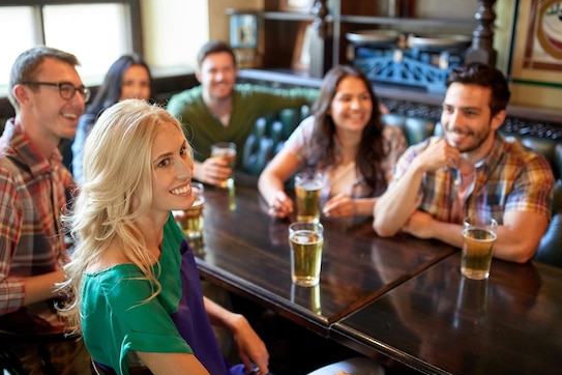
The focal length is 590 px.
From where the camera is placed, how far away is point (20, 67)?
1.83m

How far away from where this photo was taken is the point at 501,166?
1.95m

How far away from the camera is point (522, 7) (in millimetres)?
2615

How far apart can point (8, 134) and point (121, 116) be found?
71 centimetres

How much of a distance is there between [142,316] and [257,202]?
1185 mm

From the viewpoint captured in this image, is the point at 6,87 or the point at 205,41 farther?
the point at 205,41

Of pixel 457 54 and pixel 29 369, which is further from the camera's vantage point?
pixel 457 54

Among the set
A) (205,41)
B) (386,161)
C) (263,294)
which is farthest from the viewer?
(205,41)

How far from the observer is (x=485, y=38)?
2.51 meters

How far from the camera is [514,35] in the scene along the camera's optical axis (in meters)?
2.65

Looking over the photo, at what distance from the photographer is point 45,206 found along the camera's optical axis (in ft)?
5.98

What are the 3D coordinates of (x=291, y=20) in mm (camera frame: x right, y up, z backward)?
(68, 1109, -3905)

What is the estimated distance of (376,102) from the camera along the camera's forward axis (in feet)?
8.11

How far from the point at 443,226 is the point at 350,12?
174 cm

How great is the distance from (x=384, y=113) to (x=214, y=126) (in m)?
0.89

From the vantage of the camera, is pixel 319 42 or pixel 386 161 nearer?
pixel 386 161

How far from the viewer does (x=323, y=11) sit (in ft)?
10.4

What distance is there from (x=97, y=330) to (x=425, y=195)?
126 cm

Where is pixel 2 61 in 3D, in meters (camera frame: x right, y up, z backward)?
(-1.62, 0.73, -3.37)

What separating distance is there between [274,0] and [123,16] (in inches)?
39.4

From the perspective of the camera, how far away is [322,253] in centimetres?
185

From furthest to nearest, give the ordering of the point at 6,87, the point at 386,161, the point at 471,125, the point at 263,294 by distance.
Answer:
the point at 6,87, the point at 386,161, the point at 471,125, the point at 263,294

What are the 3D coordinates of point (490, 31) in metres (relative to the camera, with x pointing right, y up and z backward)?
(0.88, 0.66, -2.51)
